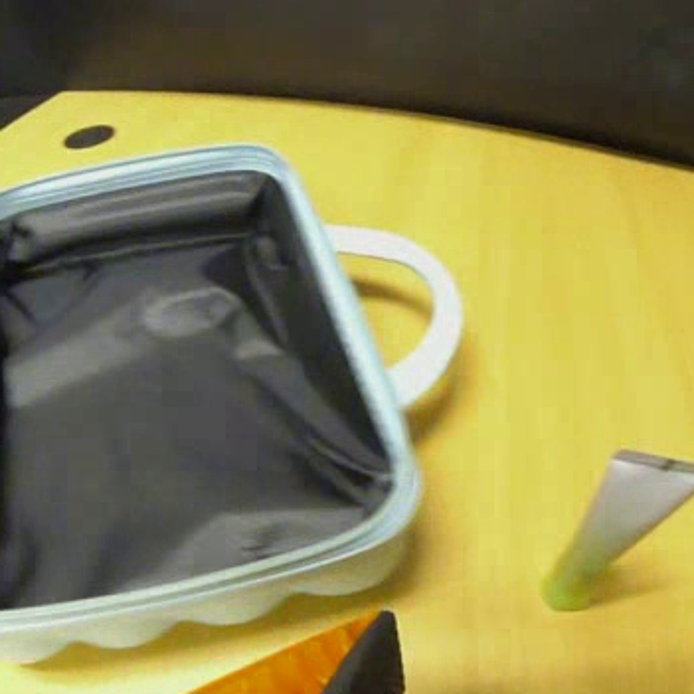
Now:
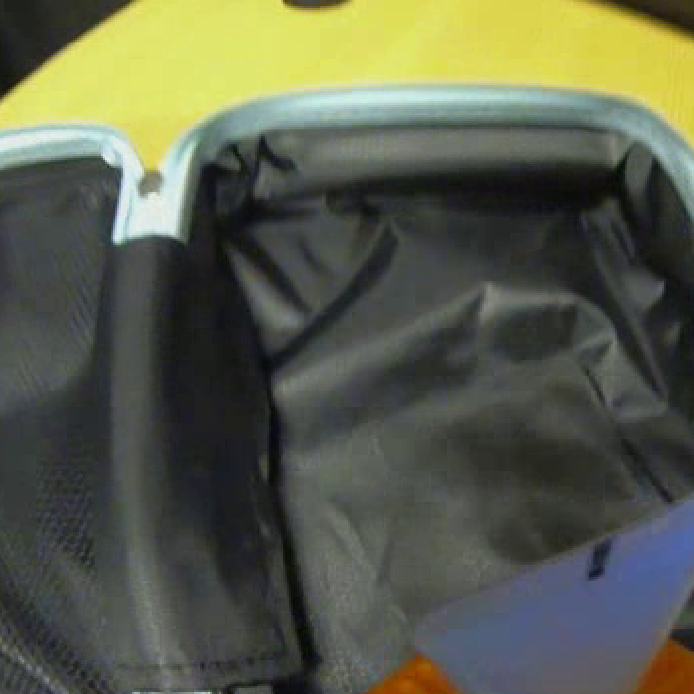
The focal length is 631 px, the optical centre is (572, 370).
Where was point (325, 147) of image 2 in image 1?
[54, 217]
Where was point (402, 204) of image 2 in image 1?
[112, 255]
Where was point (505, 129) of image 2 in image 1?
[170, 186]
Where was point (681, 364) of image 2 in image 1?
[293, 320]
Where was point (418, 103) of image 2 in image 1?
[110, 178]
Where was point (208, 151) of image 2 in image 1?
out of view
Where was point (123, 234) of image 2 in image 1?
out of view
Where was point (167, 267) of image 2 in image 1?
out of view
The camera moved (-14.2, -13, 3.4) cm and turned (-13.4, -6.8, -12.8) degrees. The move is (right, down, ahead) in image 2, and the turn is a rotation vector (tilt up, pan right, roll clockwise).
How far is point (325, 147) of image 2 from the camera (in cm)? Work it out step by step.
Match in image 1: (54, 217)
Lens distortion: too large to triangulate
Depth by eye ≈ 24.6 cm
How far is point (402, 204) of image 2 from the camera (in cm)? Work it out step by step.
Match in image 1: (112, 255)
Lens distortion: too large to triangulate
Depth by eye ≈ 28.6 cm
